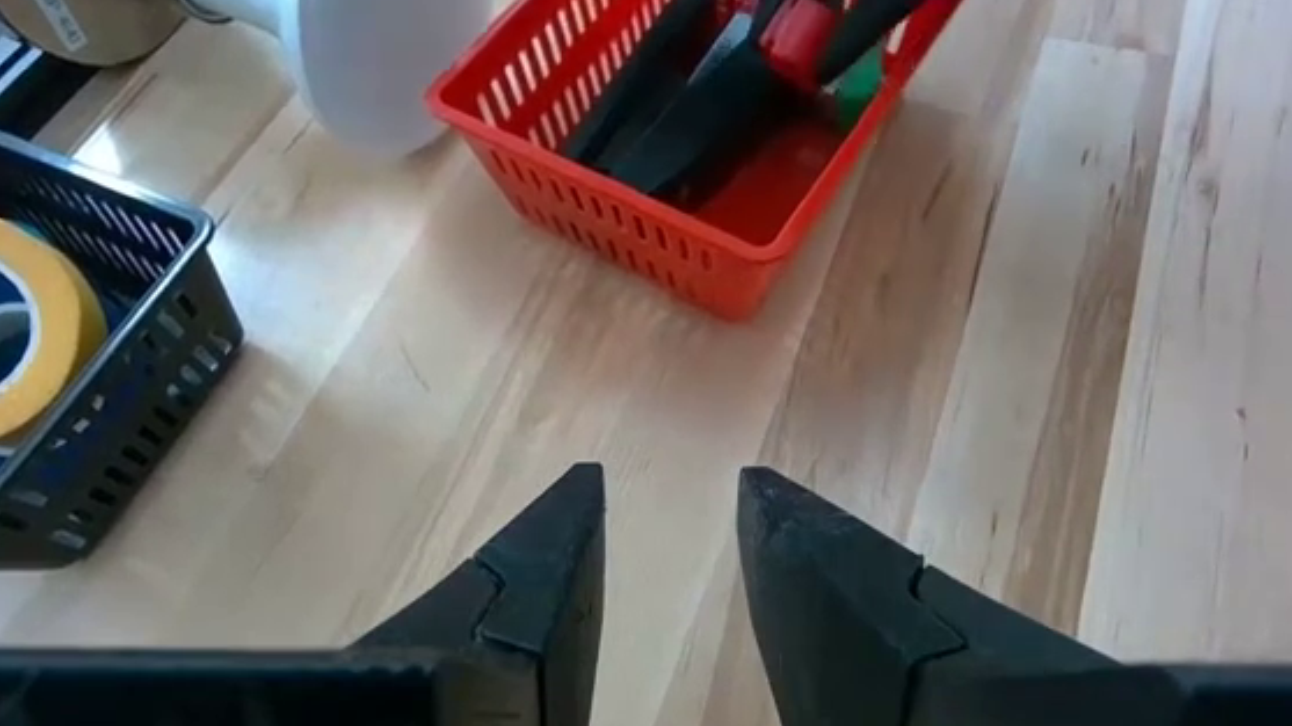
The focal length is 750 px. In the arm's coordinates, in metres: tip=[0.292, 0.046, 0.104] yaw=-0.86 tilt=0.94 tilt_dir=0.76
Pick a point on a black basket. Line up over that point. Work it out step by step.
Black basket: pixel (38, 516)
Going straight down, the gripper lands at: (671, 670)
Gap right in the image ≈ -0.164 m
Gap up in the image ≈ 0.033 m
Image right, in the arm's axes = (cos(yaw), sin(yaw)) = (cos(-0.86), sin(-0.86)) = (0.652, -0.758)
Image up, in the arm's axes = (-sin(yaw), cos(yaw)) = (0.758, 0.652)
Move = gap right × image right + gap up × image up = -0.164 × (0.652, -0.758) + 0.033 × (0.758, 0.652) = (-0.082, 0.146) m
Goal = tip + move = (0.292, 0.046) + (-0.082, 0.146) = (0.210, 0.192) m
Length of the move = √((-0.082)² + 0.146²) = 0.167 m
Lined up before the move (within 0.02 m)? 0.167 ≥ 0.02, so no
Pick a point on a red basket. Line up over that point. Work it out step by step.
Red basket: pixel (513, 96)
Going straight down, the gripper lands at: (671, 670)
Gap right in the image ≈ -0.044 m
Gap up in the image ≈ 0.171 m
Image right, in the arm's axes = (cos(yaw), sin(yaw)) = (cos(-0.86), sin(-0.86)) = (0.652, -0.758)
Image up, in the arm's axes = (-sin(yaw), cos(yaw)) = (0.758, 0.652)
Move = gap right × image right + gap up × image up = -0.044 × (0.652, -0.758) + 0.171 × (0.758, 0.652) = (0.101, 0.145) m
Goal = tip + move = (0.292, 0.046) + (0.101, 0.145) = (0.393, 0.191) m
Length of the move = √(0.101² + 0.145²) = 0.177 m
Lined up before the move (within 0.02 m)? 0.177 ≥ 0.02, so no
